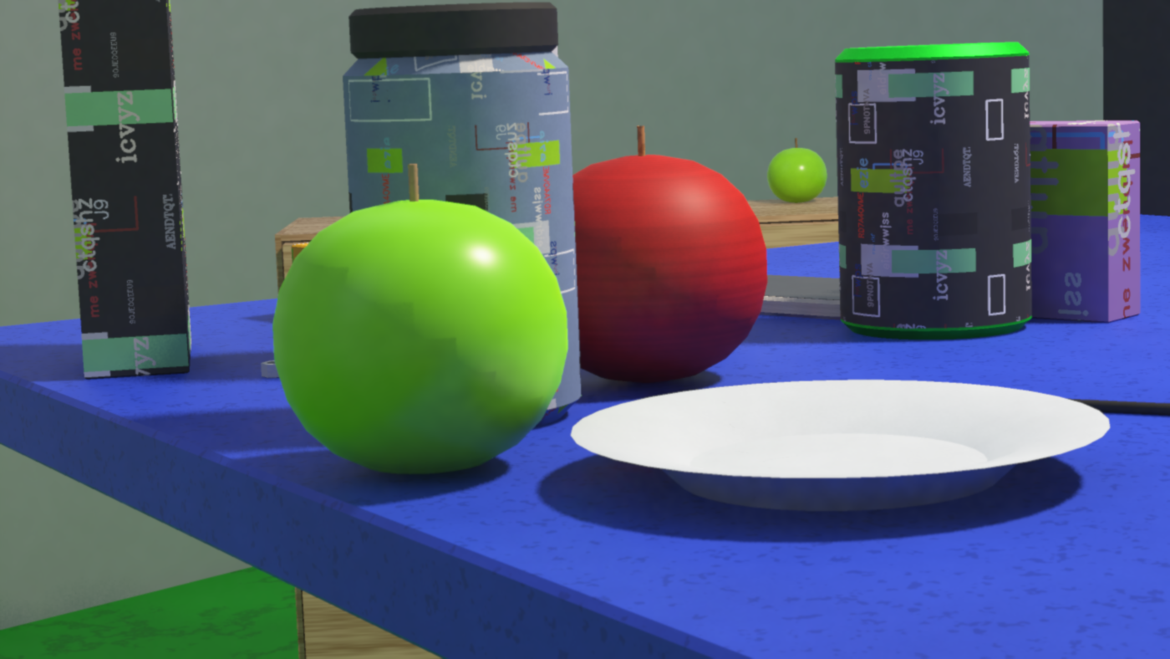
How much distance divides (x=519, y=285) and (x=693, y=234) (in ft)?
0.462

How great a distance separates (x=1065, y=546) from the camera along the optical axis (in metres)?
0.476

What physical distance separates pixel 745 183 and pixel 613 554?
4.078 metres

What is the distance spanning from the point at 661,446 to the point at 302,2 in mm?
3175

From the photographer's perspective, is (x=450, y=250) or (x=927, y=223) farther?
(x=927, y=223)

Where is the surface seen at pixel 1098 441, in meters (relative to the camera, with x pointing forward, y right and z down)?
(0.594, 0.144, 0.031)

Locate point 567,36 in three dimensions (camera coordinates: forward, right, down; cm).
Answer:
(411.4, -3.5, -56.8)

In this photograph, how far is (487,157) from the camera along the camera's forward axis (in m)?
0.627

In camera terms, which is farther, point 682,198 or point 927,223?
point 927,223

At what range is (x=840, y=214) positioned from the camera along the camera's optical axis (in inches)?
32.44

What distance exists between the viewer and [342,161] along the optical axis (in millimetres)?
3731

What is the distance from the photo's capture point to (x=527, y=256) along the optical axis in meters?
0.570

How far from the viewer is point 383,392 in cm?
54.9

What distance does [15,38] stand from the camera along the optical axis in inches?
128.01

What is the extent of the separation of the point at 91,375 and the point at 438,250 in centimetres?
27.2

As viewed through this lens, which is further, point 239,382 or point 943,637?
point 239,382

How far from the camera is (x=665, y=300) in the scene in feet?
2.255

